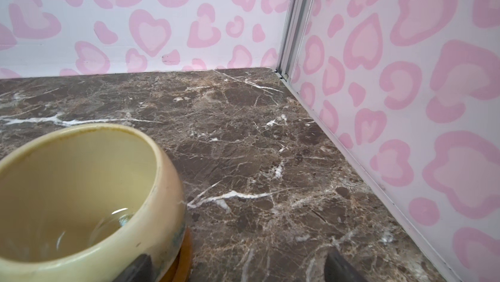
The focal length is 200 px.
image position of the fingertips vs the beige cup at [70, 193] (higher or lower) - Lower
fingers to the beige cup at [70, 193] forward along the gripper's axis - 2.0 in
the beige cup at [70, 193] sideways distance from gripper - Left 4.7 in
